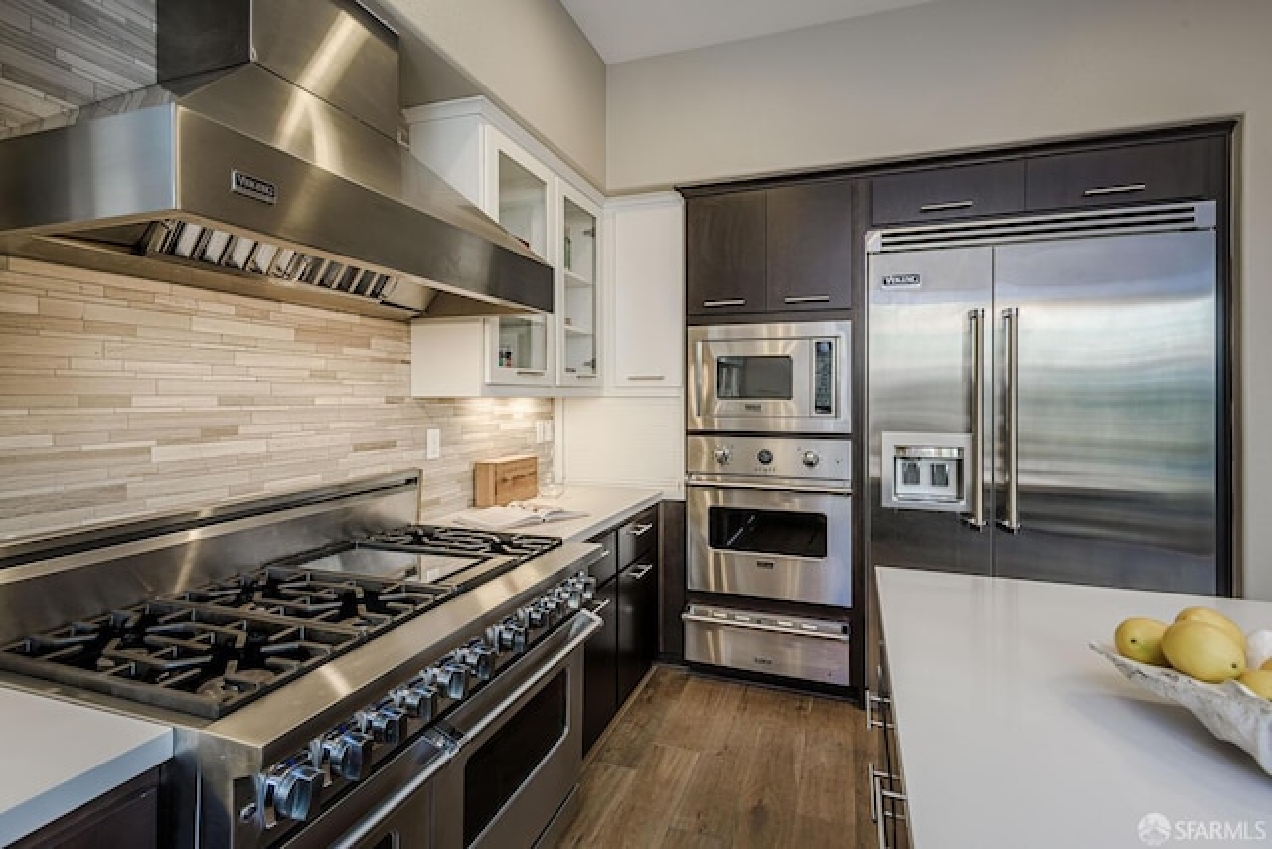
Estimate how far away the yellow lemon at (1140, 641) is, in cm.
94.8
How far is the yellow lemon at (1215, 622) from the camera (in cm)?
93.7
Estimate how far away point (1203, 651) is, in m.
0.85
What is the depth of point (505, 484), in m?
2.65
